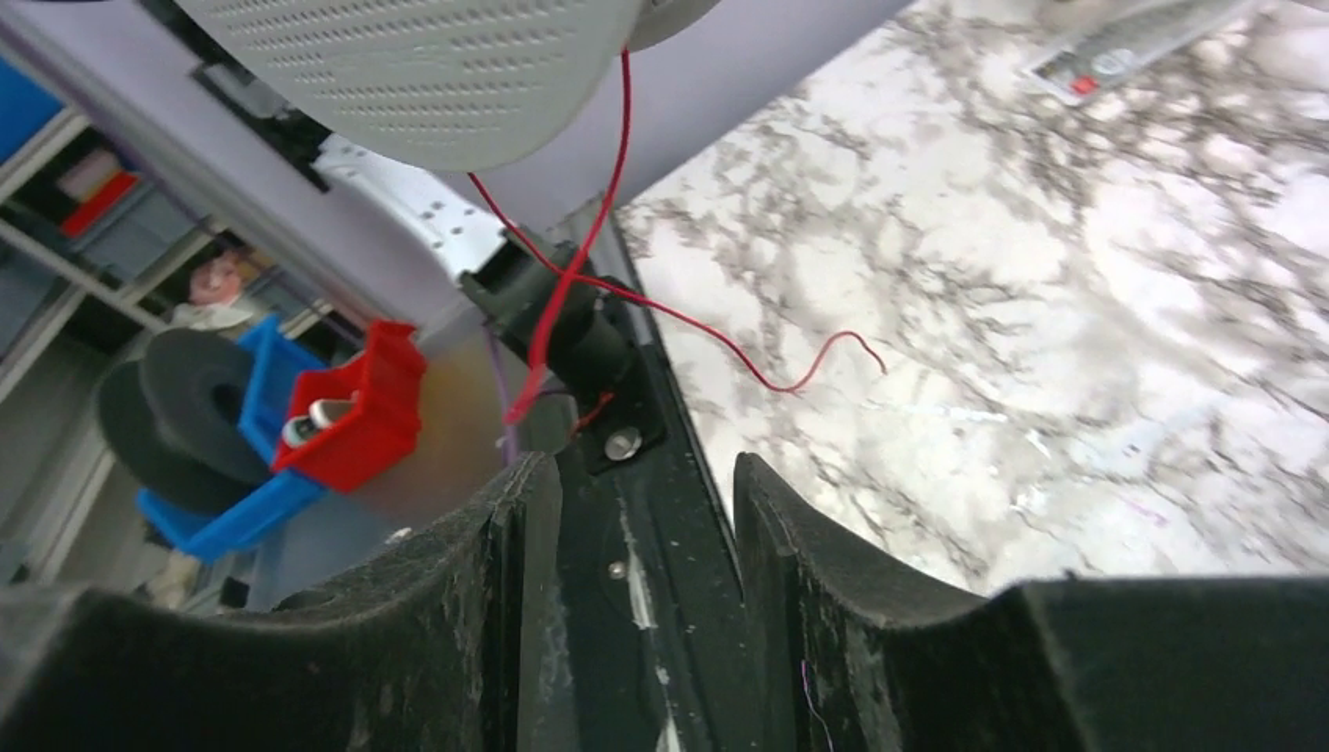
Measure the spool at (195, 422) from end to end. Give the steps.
Physical size: about 16.4 cm
Edge pixels: (143, 356), (250, 491)
Size in the image = sqrt((250 - 143)^2 + (491 - 356)^2) = 172 px
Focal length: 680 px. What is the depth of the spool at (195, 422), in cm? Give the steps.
Distance = focal length * physical size / size in the image = 680 * 16.4 / 172 = 64.8 cm
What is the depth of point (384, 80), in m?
0.143
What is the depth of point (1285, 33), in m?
0.423
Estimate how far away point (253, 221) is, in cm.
67.8
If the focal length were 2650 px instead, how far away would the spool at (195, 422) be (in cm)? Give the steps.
Distance = focal length * physical size / size in the image = 2650 * 16.4 / 172 = 252.7 cm
